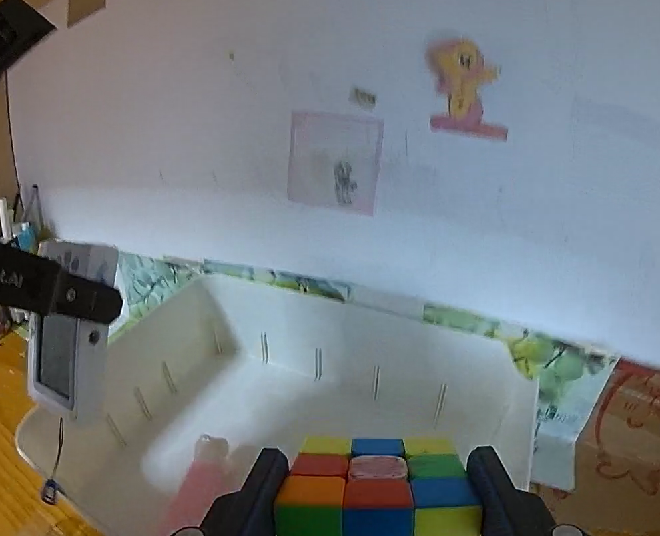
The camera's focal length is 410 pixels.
Can you tell how far point <472, 153> is from the camera?
A. 0.131 m B. 0.244 m
Answer:
B
Can you tell how far point <582, 380> is from the camera?
A. 0.182 m B. 0.255 m C. 0.358 m
Answer:
B
Can you tell how far point <317, 147> is from the camera?
A. 0.613 m B. 0.289 m C. 1.301 m D. 2.758 m
Answer:
B
Can you tell how far point <594, 460> is from the camera?
A. 0.141 m B. 0.260 m C. 0.077 m
Answer:
B
Can you tell how far point <515, 63> is from the camera?
A. 0.209 m B. 0.111 m C. 0.059 m
Answer:
A
